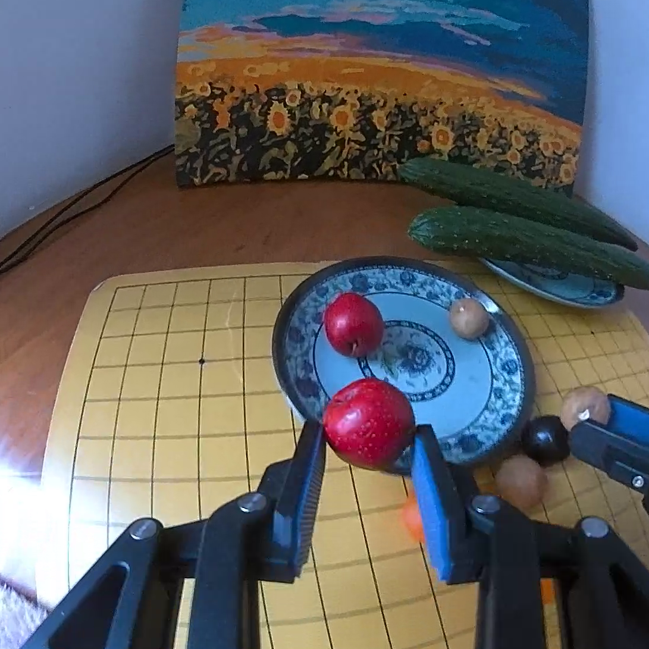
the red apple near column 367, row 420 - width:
2.8 centimeters
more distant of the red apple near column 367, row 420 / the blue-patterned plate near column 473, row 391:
the blue-patterned plate
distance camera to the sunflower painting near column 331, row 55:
27.4 centimeters
